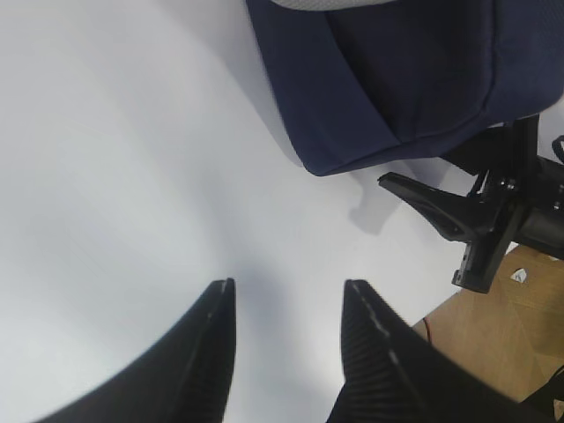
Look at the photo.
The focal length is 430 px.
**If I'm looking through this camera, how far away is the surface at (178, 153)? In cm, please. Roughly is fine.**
Approximately 33 cm.

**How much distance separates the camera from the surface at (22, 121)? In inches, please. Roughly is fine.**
The surface at (22, 121) sits about 12 in away.

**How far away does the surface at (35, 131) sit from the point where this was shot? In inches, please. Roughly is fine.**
Roughly 12 in from the viewpoint.

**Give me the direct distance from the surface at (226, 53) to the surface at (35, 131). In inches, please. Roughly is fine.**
Around 6 in.

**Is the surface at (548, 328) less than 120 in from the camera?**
Yes

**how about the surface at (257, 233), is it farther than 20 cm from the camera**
Yes

